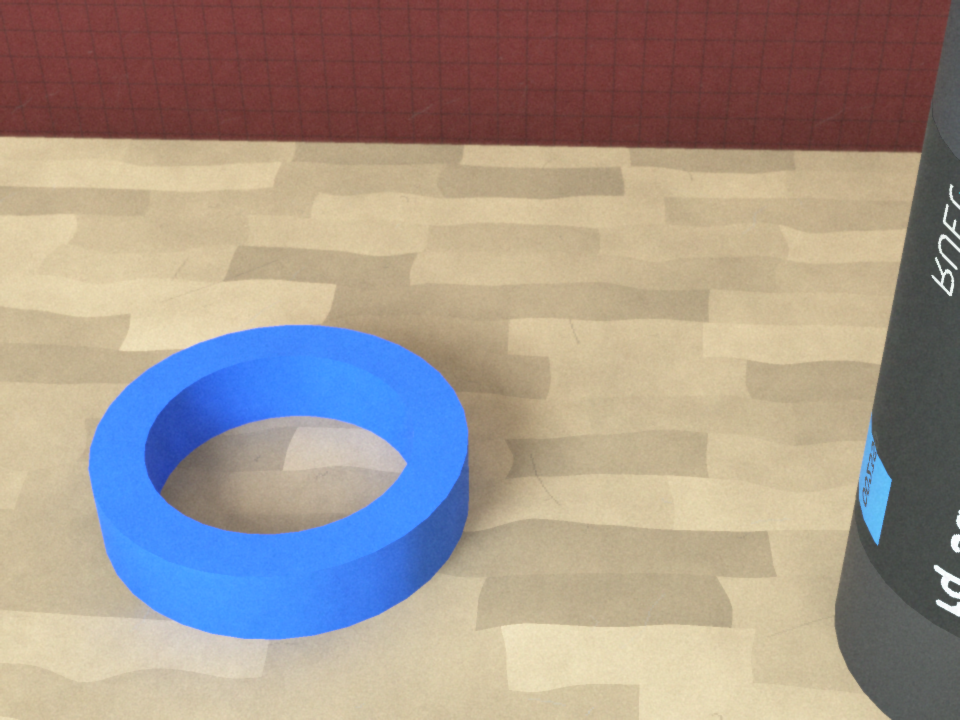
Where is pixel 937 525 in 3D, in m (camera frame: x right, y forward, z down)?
(0.103, 0.353, 0.037)

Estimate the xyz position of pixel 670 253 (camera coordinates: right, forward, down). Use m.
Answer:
(0.068, 0.556, -0.038)

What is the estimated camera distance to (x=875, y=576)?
38.2 centimetres

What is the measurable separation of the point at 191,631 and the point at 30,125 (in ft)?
1.909

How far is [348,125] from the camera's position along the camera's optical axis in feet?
3.013

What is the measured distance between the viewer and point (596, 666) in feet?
1.345

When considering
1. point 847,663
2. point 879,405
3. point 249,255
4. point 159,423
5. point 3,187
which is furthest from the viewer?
point 3,187

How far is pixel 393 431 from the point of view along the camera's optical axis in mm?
473

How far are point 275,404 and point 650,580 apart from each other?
0.131 m

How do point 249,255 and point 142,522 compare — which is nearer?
point 142,522

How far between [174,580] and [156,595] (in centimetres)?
1.3

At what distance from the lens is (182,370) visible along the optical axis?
1.540 feet

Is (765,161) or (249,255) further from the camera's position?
(765,161)

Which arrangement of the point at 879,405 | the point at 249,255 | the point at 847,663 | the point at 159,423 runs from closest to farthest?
the point at 879,405
the point at 847,663
the point at 159,423
the point at 249,255

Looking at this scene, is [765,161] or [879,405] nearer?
[879,405]

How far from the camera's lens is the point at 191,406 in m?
0.468

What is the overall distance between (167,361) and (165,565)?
8.3 centimetres

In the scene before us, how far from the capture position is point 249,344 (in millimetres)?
479

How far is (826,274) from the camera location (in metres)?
0.546

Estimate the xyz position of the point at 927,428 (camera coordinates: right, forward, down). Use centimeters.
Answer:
(9.8, 34.4, 1.5)

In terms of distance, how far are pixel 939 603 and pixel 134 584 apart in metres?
0.210

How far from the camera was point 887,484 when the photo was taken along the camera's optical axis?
36.7cm

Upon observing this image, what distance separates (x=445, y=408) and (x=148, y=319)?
0.424ft
